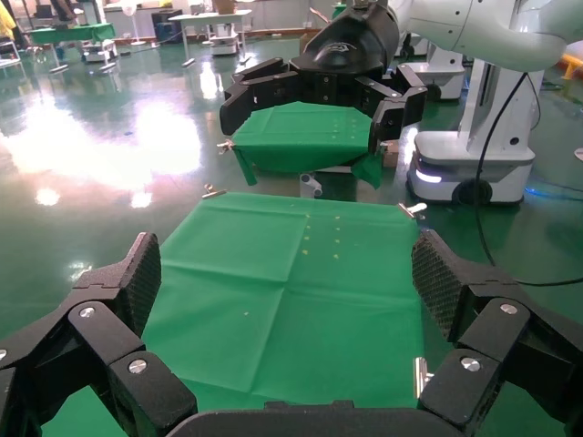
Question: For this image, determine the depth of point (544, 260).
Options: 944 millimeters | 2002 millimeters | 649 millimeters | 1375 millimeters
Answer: 2002 millimeters

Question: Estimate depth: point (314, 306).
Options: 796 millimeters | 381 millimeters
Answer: 796 millimeters

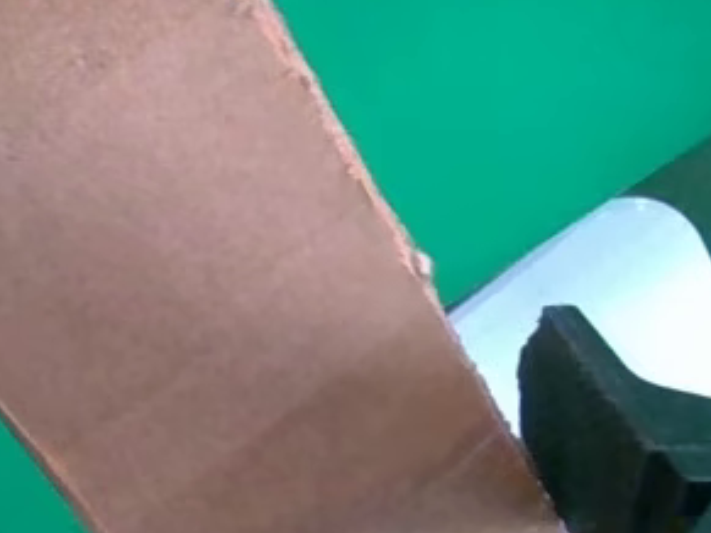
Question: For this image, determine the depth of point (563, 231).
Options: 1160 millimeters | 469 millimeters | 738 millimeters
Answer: 469 millimeters

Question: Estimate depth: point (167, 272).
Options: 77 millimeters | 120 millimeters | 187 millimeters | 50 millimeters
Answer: 120 millimeters

